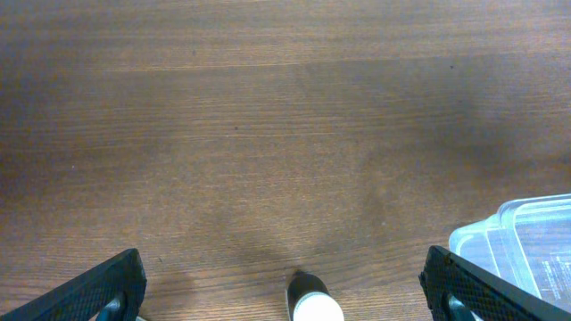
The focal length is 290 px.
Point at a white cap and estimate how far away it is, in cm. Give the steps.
Location: (318, 308)
Edge pixels: (295, 306), (339, 306)
Apparent span = 339 − 295 = 44 px
Real span ≈ 2.7 cm
Depth = focal length × real span ÷ apparent span = 290 × 2.7 ÷ 44 = 17.8 cm
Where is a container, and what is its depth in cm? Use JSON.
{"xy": [516, 243], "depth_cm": 21.0}
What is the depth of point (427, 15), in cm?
42.3
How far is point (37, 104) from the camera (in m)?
0.354
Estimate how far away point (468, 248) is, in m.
0.300
